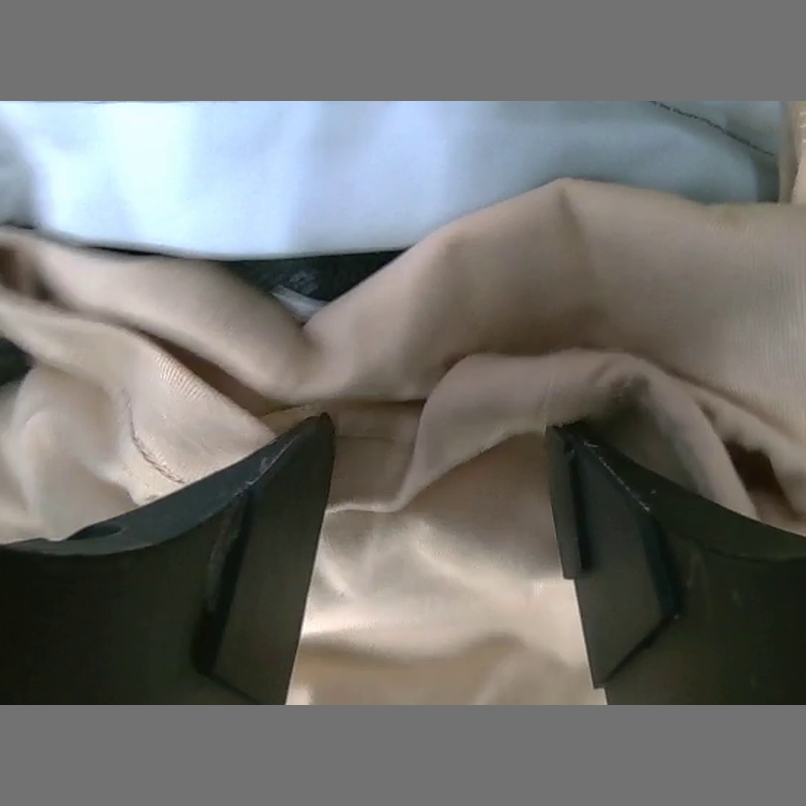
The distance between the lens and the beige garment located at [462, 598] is 15.1 cm.
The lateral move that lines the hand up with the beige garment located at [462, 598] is 0.6 cm right.
